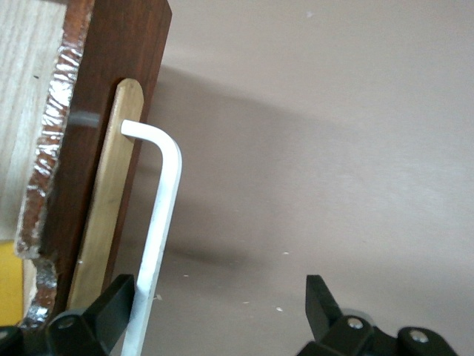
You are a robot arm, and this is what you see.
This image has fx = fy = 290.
Input: how much to move the arm left or right and up or down so it lines up with the yellow block
(in centimeters) Number only. Count right and down as positive.
Output: [-13.1, -1.0]
Input: Robot, is the white U-shaped bar under 7 centimetres from your finger tips?
Output: No.
Input: In this picture, how far from the camera is the yellow block? (in centimeters) Number only.
Output: 17.7
